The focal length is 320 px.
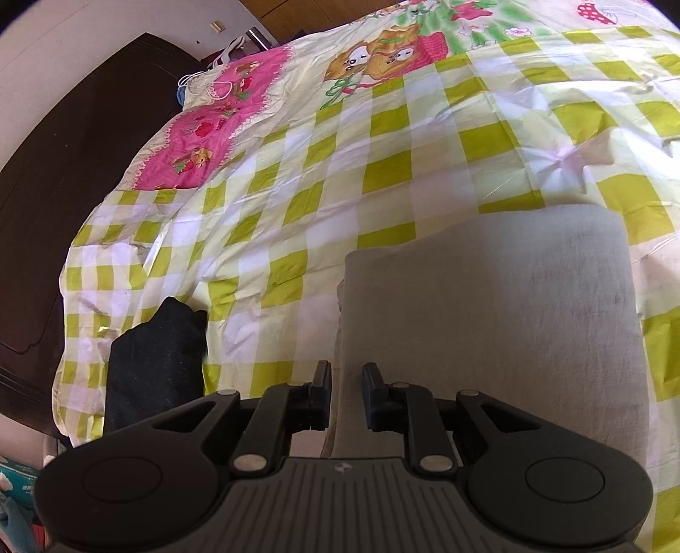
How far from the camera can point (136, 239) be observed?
1.898 ft

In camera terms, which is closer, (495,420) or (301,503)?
(301,503)

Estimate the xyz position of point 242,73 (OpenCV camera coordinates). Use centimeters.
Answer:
(-38.3, -84.2, 95.2)

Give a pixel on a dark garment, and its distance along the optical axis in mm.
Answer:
(157, 362), 354 mm

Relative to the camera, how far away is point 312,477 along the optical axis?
0.053m

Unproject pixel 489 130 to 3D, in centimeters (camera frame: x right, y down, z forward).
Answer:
(14.8, -16.4, 26.4)

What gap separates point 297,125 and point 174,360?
440 mm

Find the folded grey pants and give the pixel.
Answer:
[488, 323]

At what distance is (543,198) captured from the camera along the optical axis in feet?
0.656

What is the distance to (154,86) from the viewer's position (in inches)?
36.33

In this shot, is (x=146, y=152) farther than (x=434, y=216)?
Yes

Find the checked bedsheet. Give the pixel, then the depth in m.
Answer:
(382, 169), 0.322 m

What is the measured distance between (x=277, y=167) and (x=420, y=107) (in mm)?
246

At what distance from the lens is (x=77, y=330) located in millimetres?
549

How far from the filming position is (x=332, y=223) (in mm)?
315

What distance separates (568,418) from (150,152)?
99.2 cm

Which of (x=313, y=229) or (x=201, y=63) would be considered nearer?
(x=313, y=229)

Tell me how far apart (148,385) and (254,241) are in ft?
0.787

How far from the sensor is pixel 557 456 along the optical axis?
51 millimetres

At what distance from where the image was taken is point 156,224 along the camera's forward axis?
1.981ft
